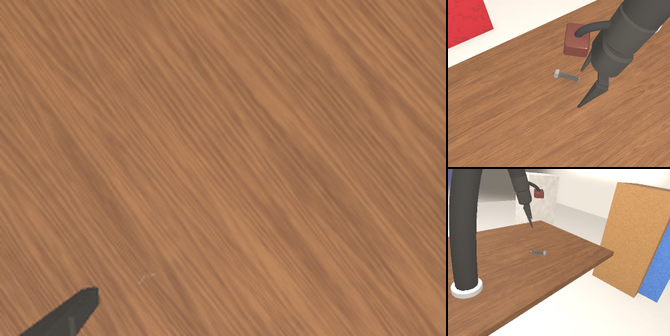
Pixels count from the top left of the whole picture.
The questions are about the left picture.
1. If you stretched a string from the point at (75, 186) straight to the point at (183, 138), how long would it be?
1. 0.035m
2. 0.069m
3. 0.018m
2
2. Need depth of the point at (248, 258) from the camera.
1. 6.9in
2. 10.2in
2
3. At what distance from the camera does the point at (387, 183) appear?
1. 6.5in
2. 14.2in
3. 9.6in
3
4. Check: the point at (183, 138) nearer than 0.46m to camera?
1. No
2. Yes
2
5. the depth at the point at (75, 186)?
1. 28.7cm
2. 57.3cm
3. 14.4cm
1
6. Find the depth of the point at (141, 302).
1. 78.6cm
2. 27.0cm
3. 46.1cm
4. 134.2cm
2
